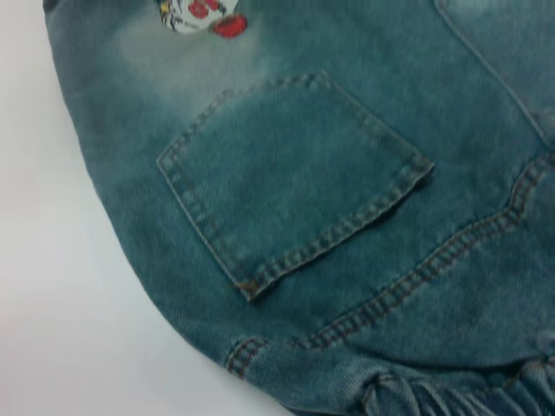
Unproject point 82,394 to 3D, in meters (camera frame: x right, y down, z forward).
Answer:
(-0.099, 0.092, 0.263)

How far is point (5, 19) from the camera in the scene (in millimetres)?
441

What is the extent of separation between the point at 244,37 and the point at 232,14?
0.028 metres

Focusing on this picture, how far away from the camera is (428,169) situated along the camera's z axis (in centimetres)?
29.4

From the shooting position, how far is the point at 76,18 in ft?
1.369

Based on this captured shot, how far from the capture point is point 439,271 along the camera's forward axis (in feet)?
0.851

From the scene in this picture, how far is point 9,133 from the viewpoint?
365 millimetres

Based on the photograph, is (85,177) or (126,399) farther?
(85,177)

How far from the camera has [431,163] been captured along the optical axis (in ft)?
0.972

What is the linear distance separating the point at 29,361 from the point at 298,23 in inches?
10.62

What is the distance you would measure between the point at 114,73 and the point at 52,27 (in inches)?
3.43

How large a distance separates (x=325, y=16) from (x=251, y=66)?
0.063m

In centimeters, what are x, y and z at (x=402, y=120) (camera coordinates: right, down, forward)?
(7.1, -5.3, 31.4)

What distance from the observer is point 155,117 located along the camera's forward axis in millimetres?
348

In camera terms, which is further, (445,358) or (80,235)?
(80,235)

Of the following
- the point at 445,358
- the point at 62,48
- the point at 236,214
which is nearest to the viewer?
the point at 445,358

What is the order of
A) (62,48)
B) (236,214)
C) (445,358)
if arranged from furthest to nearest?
1. (62,48)
2. (236,214)
3. (445,358)

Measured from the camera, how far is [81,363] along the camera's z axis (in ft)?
0.892

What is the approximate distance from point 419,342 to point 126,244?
0.170 metres

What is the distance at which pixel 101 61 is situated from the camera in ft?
1.266

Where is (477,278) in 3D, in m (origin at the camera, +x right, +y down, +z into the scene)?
(0.095, 0.034, 0.257)

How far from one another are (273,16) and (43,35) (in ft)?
0.612
